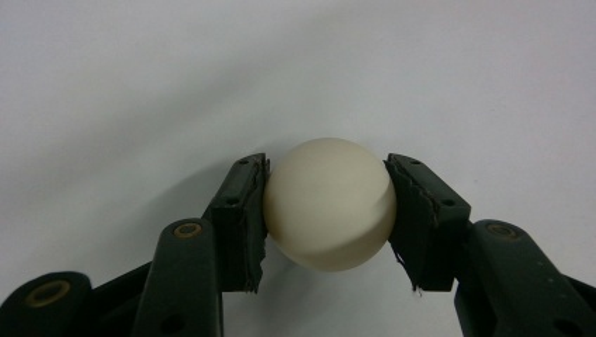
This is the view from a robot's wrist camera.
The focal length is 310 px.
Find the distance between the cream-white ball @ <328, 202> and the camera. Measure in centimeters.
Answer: About 7.8 cm from the camera.
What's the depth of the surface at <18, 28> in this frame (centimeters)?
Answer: About 12.6 cm from the camera.
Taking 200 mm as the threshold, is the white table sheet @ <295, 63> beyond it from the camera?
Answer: No.
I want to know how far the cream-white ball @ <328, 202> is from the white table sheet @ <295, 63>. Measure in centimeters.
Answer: The distance is about 8.0 cm.
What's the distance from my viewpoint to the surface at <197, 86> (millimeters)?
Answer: Its depth is about 129 mm.
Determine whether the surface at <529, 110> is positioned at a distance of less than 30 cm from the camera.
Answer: Yes.
